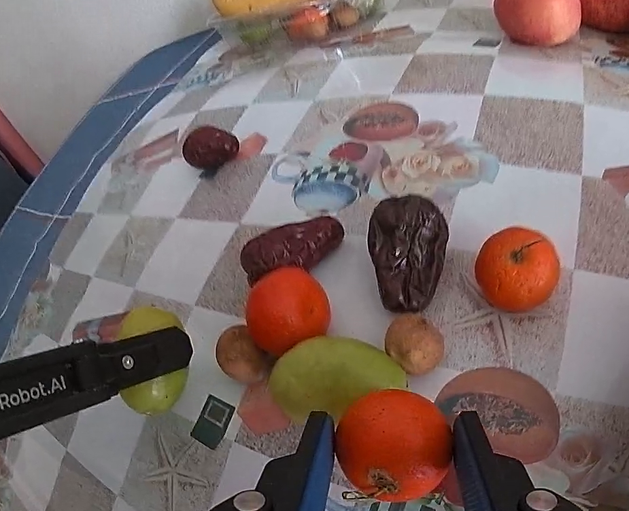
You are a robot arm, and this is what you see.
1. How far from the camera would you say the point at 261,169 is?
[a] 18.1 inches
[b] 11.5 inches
b
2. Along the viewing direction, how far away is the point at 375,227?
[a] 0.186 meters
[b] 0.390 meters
a
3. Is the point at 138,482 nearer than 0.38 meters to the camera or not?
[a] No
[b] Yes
b
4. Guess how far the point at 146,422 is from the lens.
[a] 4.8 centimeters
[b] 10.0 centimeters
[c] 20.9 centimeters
c
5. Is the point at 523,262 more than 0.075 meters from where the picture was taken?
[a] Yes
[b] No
a
